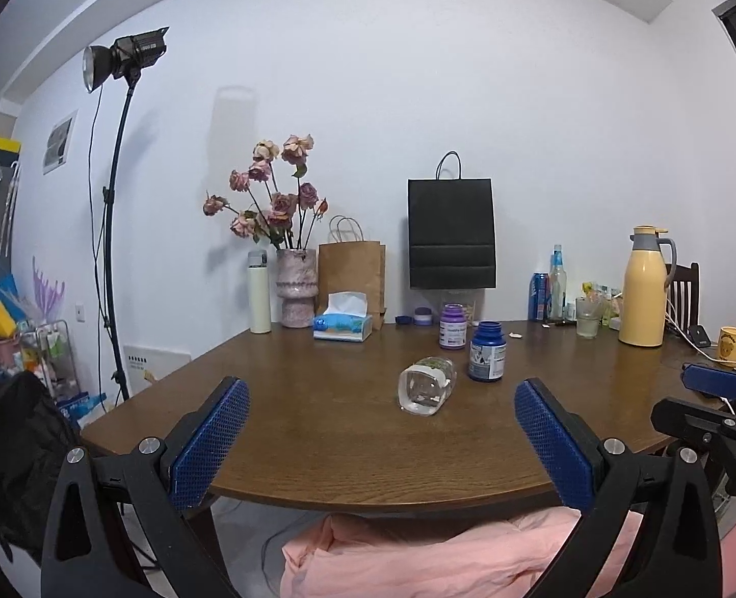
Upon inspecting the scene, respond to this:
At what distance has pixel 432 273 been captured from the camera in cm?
89.7

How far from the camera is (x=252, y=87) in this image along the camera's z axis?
958mm

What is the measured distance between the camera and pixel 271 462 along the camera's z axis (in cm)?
29.7

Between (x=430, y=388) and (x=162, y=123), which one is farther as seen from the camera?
(x=162, y=123)

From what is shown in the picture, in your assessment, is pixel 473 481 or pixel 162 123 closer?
pixel 473 481

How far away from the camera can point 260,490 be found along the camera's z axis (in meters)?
0.249

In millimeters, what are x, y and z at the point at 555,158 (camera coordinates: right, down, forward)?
(692, -518, 925)

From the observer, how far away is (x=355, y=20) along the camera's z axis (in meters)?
0.890

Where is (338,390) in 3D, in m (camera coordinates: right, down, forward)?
(-0.050, 0.150, 0.499)

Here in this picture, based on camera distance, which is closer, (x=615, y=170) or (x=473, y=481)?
(x=473, y=481)

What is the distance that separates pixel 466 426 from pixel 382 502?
0.570 ft

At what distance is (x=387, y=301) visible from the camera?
103.8 cm

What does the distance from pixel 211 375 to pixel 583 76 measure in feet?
5.488

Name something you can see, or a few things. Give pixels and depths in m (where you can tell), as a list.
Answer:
- clear plastic cup (427, 385)
- brown wooden table (307, 422): 0.390 m
- purple jar (453, 326): 0.706 m
- blue jar (487, 352): 0.502 m

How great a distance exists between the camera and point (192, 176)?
1.015 meters

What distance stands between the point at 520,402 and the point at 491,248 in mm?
837

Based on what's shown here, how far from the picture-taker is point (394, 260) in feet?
3.337

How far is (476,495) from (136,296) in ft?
4.612
